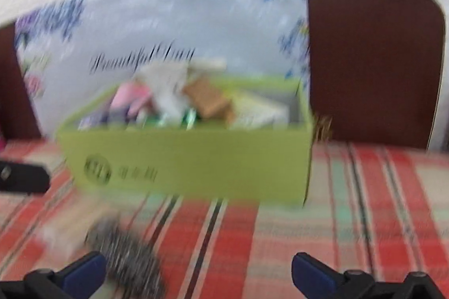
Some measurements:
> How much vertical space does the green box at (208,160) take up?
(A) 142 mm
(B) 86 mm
(B)
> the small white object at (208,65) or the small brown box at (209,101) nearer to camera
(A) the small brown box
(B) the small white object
(A)
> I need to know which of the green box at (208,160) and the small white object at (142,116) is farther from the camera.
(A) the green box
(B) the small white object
(B)
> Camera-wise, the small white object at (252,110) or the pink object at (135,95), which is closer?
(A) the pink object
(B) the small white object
(B)
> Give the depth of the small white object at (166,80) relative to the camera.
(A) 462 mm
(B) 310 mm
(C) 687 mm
(B)
